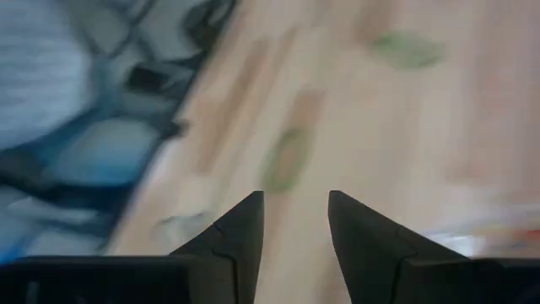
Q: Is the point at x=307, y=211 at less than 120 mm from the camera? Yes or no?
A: no
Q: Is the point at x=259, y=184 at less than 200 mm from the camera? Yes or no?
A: no
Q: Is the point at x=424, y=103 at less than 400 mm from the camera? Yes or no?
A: yes
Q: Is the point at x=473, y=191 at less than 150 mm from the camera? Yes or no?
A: no
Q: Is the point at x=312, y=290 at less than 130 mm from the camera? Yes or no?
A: no
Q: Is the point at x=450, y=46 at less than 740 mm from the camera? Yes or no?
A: yes
